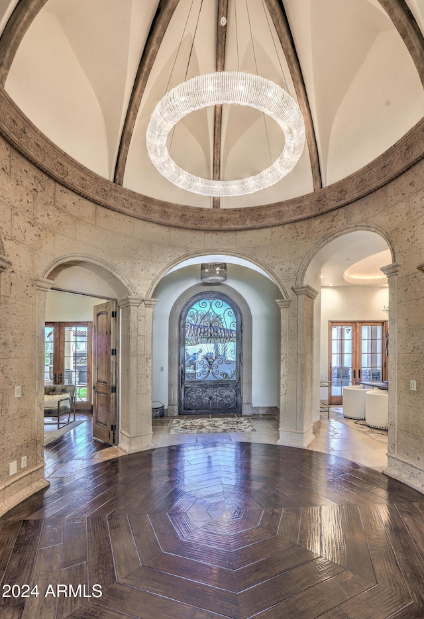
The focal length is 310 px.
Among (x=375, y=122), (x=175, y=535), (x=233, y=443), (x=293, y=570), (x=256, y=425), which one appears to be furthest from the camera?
(x=256, y=425)

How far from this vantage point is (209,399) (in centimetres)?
796

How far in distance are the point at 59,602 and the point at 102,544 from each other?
635mm

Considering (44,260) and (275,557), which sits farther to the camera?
(44,260)

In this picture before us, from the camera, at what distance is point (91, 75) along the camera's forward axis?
14.9ft

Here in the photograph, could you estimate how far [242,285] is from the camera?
797 centimetres

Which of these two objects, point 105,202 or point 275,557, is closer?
point 275,557

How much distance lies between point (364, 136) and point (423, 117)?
125 cm

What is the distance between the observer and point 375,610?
215 centimetres

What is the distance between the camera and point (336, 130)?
17.3 feet

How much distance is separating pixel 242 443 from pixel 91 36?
260 inches

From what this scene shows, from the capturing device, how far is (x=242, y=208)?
5.97m

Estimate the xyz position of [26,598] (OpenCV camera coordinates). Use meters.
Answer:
(-1.34, 2.08, 2.26)

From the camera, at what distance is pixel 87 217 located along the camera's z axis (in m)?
4.82

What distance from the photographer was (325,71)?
4.62 metres

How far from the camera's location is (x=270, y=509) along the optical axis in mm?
3461

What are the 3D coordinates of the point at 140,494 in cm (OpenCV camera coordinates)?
(-86, 223, 379)

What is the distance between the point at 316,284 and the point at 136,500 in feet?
16.4

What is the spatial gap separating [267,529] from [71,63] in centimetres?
622

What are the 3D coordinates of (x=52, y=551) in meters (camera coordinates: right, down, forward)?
(-1.40, 2.12, 2.75)

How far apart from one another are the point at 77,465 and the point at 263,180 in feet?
16.2

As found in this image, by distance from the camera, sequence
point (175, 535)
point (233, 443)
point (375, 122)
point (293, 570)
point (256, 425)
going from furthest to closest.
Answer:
point (256, 425) → point (233, 443) → point (375, 122) → point (175, 535) → point (293, 570)

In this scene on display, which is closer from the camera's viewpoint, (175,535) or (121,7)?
(175,535)
